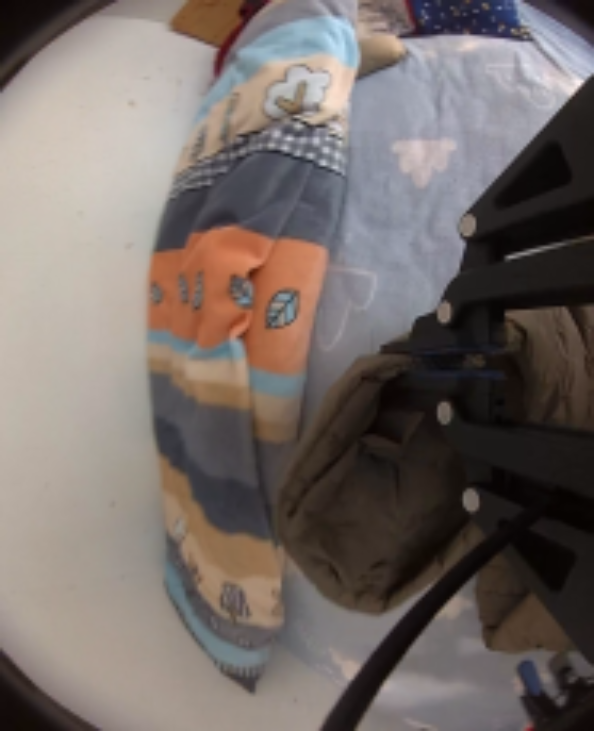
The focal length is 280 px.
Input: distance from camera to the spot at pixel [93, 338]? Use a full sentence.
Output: The estimated depth of the spot at pixel [93, 338] from the camera is 53.7cm.
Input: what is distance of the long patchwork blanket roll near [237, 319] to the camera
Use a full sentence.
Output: The long patchwork blanket roll near [237, 319] appears at a camera distance of 32.8cm.
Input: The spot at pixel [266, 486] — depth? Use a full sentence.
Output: From the lens, the spot at pixel [266, 486] is about 38.5cm away.
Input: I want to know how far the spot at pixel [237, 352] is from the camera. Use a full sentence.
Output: The depth of the spot at pixel [237, 352] is 34.3cm.
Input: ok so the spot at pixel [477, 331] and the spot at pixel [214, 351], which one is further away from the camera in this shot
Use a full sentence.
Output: Of the spot at pixel [477, 331] and the spot at pixel [214, 351], the more remote from the camera is the spot at pixel [214, 351].
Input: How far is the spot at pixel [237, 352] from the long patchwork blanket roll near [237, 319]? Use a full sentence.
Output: From the spot at pixel [237, 352] to the long patchwork blanket roll near [237, 319] it is 4.2cm.
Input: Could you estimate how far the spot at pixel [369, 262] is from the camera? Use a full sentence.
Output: The depth at the spot at pixel [369, 262] is 32.3cm.
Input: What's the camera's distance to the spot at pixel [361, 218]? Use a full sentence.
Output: In camera coordinates, the spot at pixel [361, 218] has a depth of 32.7cm.
